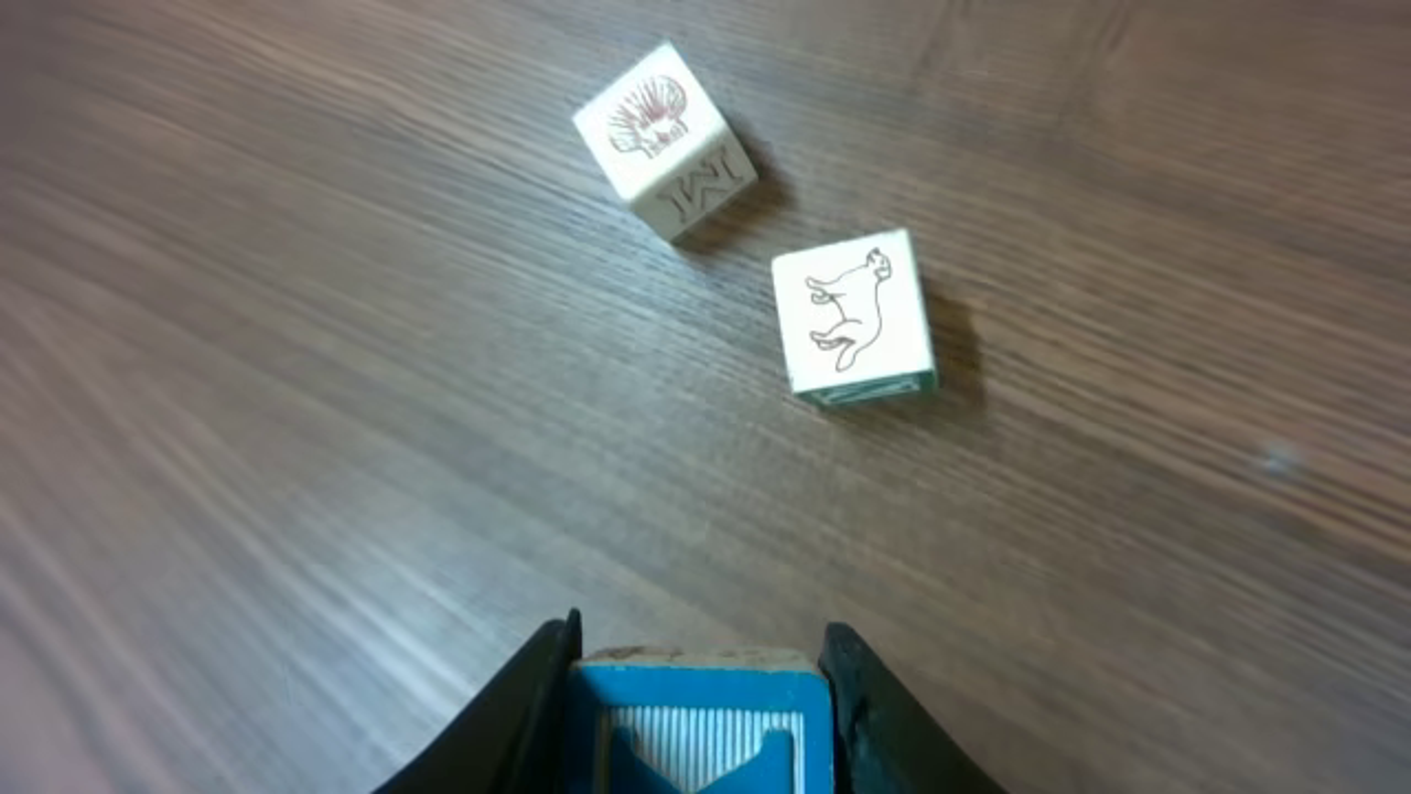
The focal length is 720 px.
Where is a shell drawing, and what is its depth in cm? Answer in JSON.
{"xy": [644, 124], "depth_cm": 16.9}
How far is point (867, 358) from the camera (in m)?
0.146
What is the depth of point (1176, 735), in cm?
14.6
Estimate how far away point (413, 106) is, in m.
0.232
